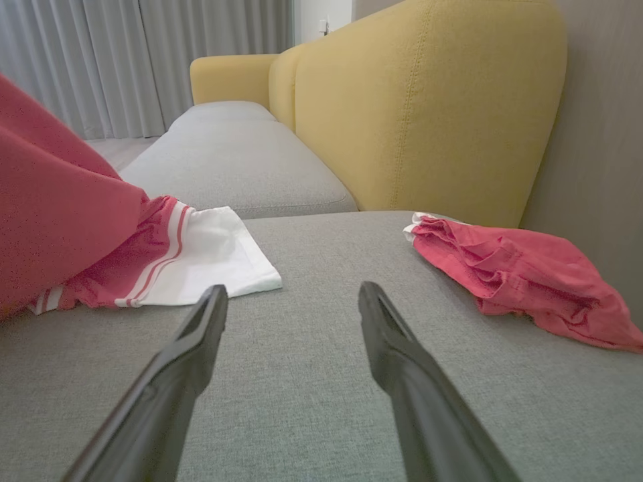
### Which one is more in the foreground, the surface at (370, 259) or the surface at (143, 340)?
the surface at (143, 340)

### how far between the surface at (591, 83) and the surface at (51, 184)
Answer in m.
0.758 m

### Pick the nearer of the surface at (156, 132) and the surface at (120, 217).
the surface at (120, 217)

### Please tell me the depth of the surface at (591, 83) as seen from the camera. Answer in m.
0.579 m

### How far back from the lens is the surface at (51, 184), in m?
0.220 m

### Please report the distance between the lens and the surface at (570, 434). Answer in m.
0.193 m

